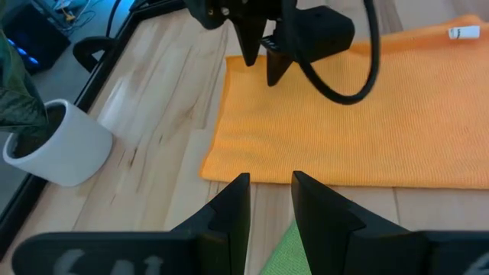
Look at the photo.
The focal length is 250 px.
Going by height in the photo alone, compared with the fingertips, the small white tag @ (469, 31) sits higher.
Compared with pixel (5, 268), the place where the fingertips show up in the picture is higher.
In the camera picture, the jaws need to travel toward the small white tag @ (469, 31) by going up.
